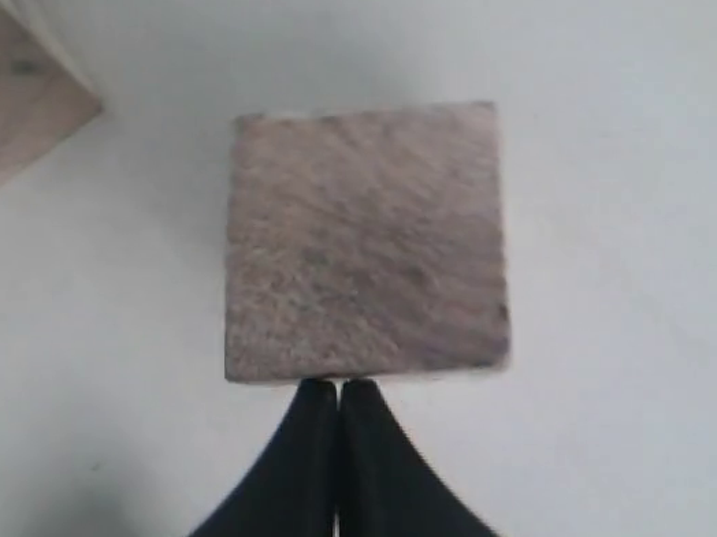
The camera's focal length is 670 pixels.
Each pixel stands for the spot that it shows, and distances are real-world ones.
The vector from point (x=200, y=250) to point (x=463, y=8) has a length of 9.4 cm.
distance from point (x=171, y=160) to point (x=426, y=63) is roughly 7.3 cm
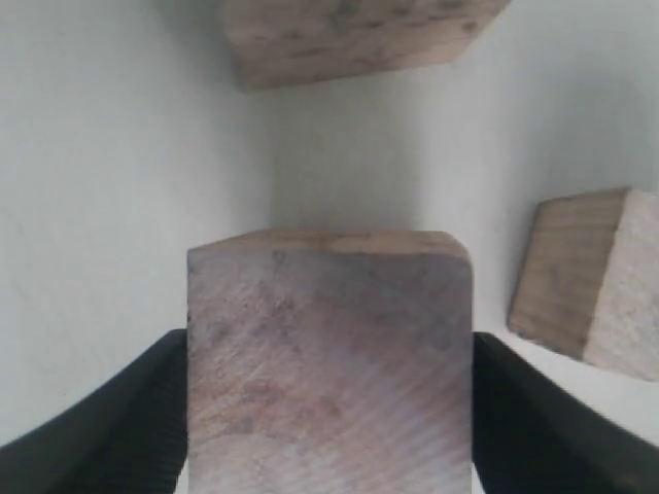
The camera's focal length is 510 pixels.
The vector from point (x=550, y=206) to point (x=567, y=136) has a length of 2.9 cm.
distance from point (x=464, y=34) to point (x=214, y=321) is roughly 11.3 cm
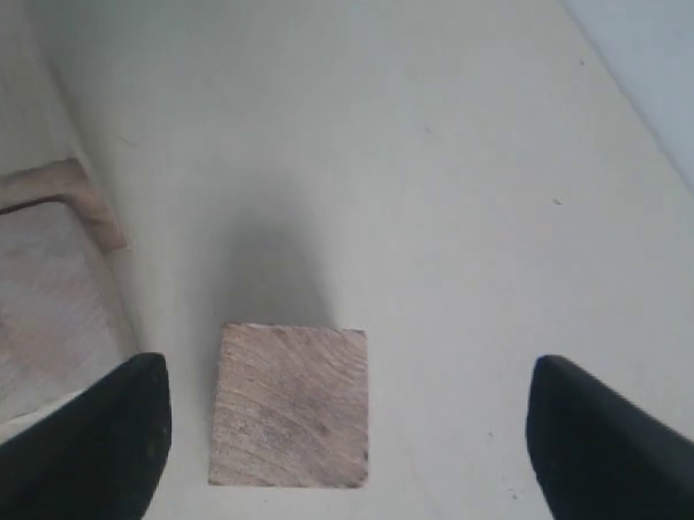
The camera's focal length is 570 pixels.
The vector from point (x=658, y=334) to point (x=393, y=503) has a length of 14.9 cm.
distance from point (x=391, y=300) to point (x=384, y=414) is roughly 4.9 cm
